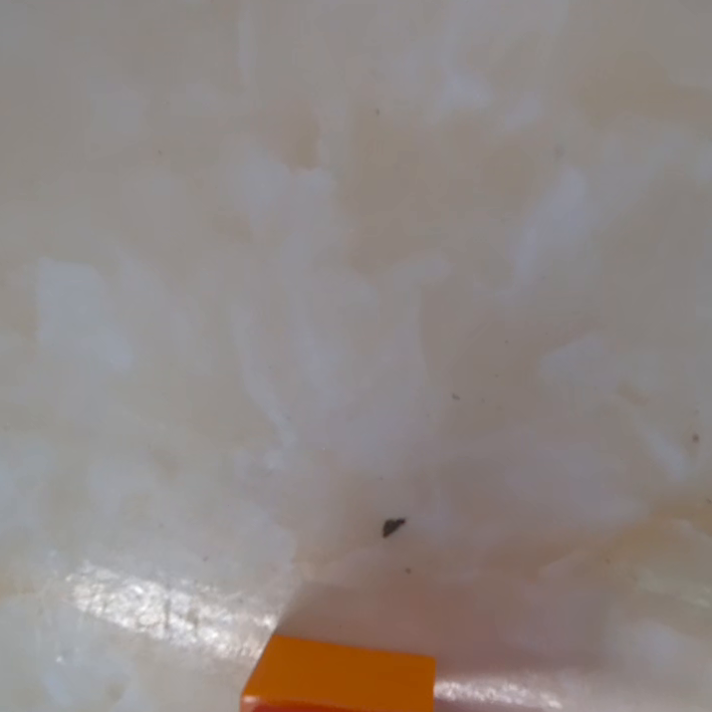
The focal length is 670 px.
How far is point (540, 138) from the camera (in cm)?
11.0
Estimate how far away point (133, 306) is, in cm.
11.5
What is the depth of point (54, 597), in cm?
12.6
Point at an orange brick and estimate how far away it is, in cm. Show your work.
Pixel: (304, 675)
Opposite edges: (248, 679), (434, 673)
Size in pixels = sqrt((434 - 248)**2 + (679 - 673)**2) = 186 px
Physical size ~ 3.3 cm
Depth = focal length * physical size / size in pixels = 670 * 3.3 / 186 = 11.9 cm
